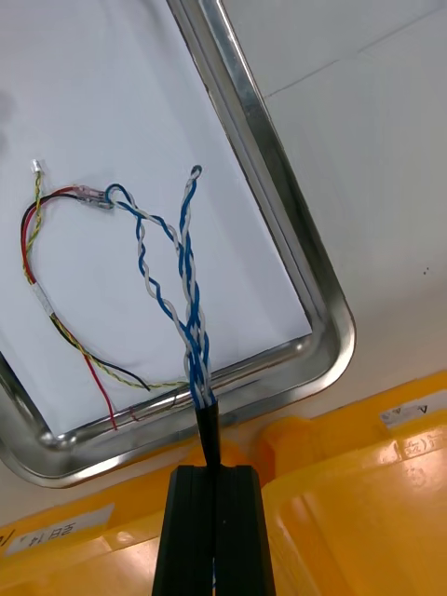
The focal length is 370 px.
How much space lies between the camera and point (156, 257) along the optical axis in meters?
0.242

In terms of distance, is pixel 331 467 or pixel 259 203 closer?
pixel 331 467

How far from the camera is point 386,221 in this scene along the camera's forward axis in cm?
23.3

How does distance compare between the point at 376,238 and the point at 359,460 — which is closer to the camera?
the point at 359,460

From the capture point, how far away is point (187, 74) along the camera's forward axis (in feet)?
0.699

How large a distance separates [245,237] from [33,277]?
0.146m

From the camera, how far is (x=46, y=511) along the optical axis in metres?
0.305

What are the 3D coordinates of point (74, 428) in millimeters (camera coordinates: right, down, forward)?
(-108, 101, 282)

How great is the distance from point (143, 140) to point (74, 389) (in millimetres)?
183

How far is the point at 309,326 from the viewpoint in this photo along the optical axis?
24.8 centimetres

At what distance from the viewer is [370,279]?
0.244 m

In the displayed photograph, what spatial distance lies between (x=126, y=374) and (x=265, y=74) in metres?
0.216

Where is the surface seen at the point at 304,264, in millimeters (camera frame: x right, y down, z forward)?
(53, -19, 217)

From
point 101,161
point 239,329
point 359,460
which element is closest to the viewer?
point 359,460

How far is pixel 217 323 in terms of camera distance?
253 millimetres

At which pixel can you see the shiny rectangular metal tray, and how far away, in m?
[272,187], 0.206 m

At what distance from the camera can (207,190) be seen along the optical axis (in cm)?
23.0

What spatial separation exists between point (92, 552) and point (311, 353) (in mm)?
190
